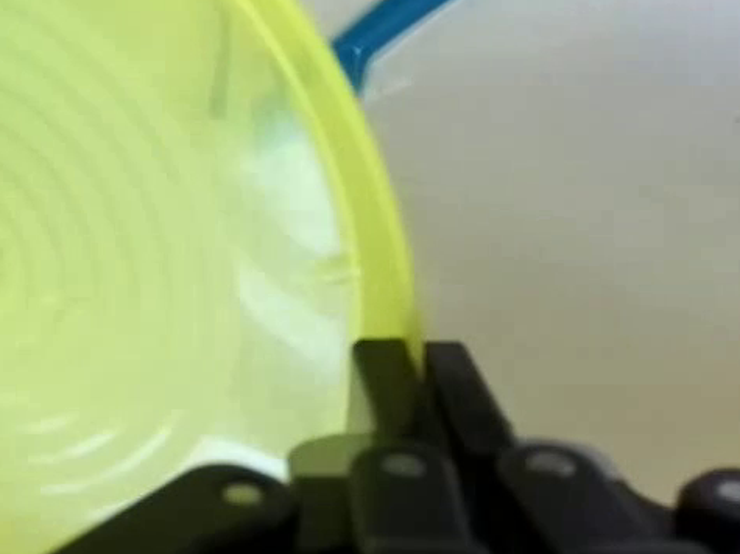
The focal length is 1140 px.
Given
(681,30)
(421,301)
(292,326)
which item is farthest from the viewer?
(421,301)

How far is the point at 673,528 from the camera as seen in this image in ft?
0.416

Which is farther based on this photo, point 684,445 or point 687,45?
point 684,445

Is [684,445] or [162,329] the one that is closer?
[162,329]

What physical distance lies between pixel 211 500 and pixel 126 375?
0.261ft

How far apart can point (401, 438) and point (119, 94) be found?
67 millimetres

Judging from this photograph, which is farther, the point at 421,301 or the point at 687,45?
the point at 421,301

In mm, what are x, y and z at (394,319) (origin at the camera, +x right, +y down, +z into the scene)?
(3, 6, 164)

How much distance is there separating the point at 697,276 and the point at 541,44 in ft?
0.337

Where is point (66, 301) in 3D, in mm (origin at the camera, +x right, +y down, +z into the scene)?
(-51, 4, 187)

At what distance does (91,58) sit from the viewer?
16.2 cm

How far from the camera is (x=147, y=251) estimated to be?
178 mm

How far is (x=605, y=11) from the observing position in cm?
40.7

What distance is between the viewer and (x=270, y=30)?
0.146m

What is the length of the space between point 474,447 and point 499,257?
1.031 feet

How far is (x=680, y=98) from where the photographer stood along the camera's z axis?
41.4cm

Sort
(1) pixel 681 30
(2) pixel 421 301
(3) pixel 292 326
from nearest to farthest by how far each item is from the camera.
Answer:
1. (3) pixel 292 326
2. (1) pixel 681 30
3. (2) pixel 421 301

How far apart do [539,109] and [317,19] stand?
8.7 centimetres

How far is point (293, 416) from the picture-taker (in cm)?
18.4

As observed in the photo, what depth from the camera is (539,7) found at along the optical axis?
410 mm

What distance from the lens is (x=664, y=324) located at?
0.448 metres

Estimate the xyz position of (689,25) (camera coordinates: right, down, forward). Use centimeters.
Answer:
(10.4, -8.4, 40.4)

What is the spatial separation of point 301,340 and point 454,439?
0.139ft
